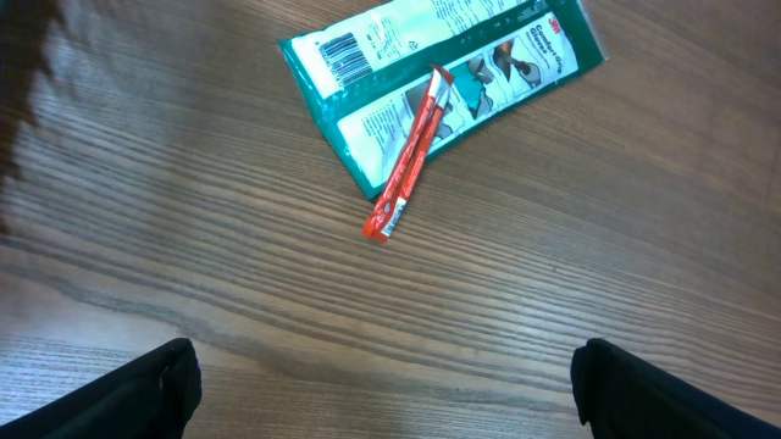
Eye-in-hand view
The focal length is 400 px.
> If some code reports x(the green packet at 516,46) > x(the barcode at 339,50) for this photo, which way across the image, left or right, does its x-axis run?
right
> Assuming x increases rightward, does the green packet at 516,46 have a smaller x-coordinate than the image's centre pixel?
no
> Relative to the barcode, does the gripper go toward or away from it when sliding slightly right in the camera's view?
away from
